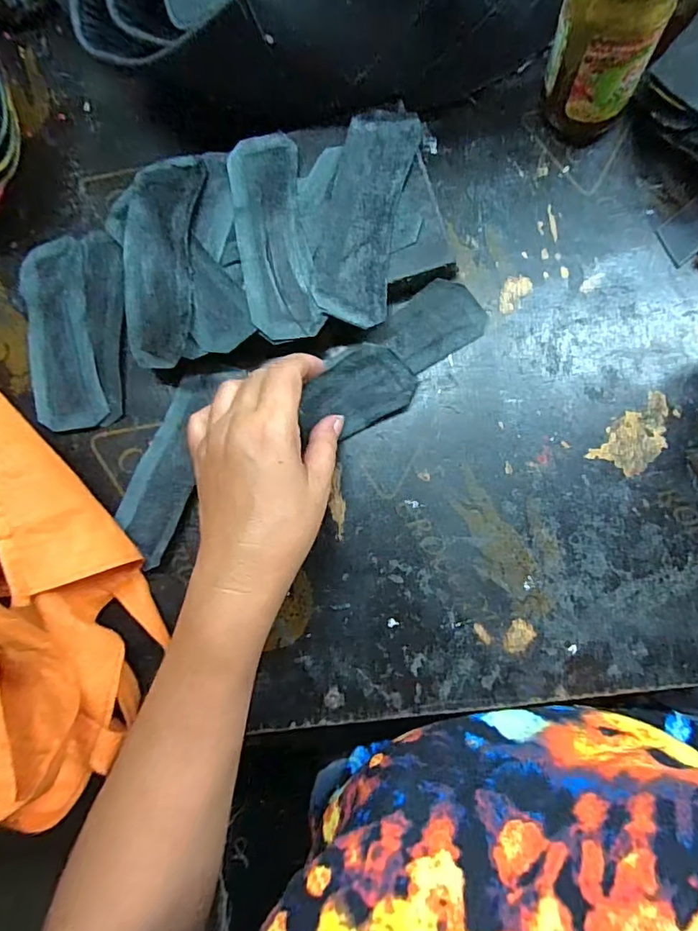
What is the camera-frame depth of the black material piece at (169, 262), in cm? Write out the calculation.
Edges: (169, 161), (148, 368)
Physical size across the view ≈ 14.4 cm
Size in the image = sqrt((169 - 148)^2 + (368 - 161)^2) = 208 px
Focal length ≈ 500 px
Distance from the camera = focal length * physical size / size in the image = 500 * 14.4 / 208 = 34.6 cm
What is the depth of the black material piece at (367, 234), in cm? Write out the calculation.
Edges: (383, 116), (341, 320)
Physical size across the view ≈ 14.2 cm
Size in the image = sqrt((383 - 341)^2 + (320 - 116)^2) = 208 px
Distance from the camera = focal length * physical size / size in the image = 500 * 14.2 / 208 = 34.1 cm
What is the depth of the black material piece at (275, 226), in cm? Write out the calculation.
Edges: (256, 137), (292, 340)
Physical size across the view ≈ 13.9 cm
Size in the image = sqrt((292 - 256)^2 + (340 - 137)^2) = 206 px
Distance from the camera = focal length * physical size / size in the image = 500 * 13.9 / 206 = 33.7 cm
